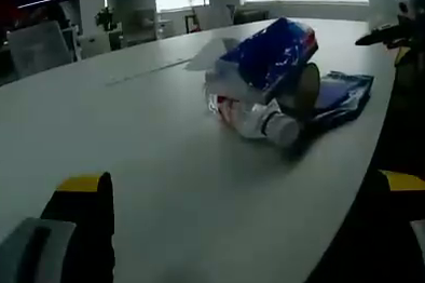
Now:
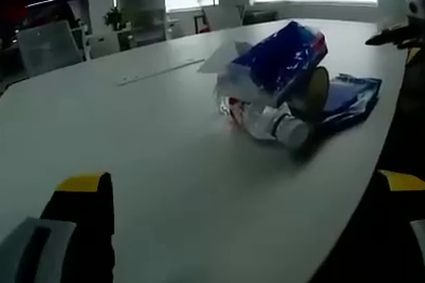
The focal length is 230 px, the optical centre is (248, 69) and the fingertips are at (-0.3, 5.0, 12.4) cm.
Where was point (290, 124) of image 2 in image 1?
[280, 122]
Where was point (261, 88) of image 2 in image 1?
[250, 84]
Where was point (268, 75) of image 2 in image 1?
[257, 72]
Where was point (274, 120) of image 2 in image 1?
[263, 118]
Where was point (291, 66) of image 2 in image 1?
[280, 62]
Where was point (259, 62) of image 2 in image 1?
[247, 58]
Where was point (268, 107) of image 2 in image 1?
[257, 104]
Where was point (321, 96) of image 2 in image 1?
[312, 93]
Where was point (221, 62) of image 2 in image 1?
[209, 59]
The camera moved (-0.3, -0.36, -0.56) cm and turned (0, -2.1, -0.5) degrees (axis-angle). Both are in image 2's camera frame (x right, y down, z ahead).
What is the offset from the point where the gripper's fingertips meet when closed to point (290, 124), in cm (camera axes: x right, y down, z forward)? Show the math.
In image 1: (280, 122)
Lens distortion: small
With the camera's turn undone = (280, 122) rotated by (0, 2.1, 0.5) degrees = (288, 123)
Disparity in x = 288 - 290 = -2 px, too small to triangulate
Depth by eye ~ 24.5 cm
Right of the camera ~ 4.6 cm
Down from the camera ~ 6.1 cm
From the fingertips = (right, down, depth) - fingertips = (4.6, 6.1, 24.5) - (-0.3, 5.0, 12.4) = (4.9, 1.1, 12.1) cm
Would the fingertips close on that exact spot? no
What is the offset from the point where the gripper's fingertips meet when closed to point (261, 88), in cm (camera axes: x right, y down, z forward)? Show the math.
In image 1: (250, 84)
Lens distortion: small
With the camera's turn undone = (250, 84) rotated by (0, 2.1, 0.5) degrees = (258, 84)
Disparity in y = 84 - 88 = -4 px, too small to triangulate
Depth by eye ~ 24.9 cm
Right of the camera = (x - centre x) * depth / focal length = (261 - 248) * 24.9 / 230 = 1.4 cm
Down from the camera = (y - centre y) * depth / focal length = (88 - 69) * 24.9 / 230 = 2.1 cm
From the fingertips = (right, down, depth) - fingertips = (1.4, 2.1, 24.9) - (-0.3, 5.0, 12.4) = (1.7, -2.9, 12.5) cm
Would the fingertips close on that exact spot? no
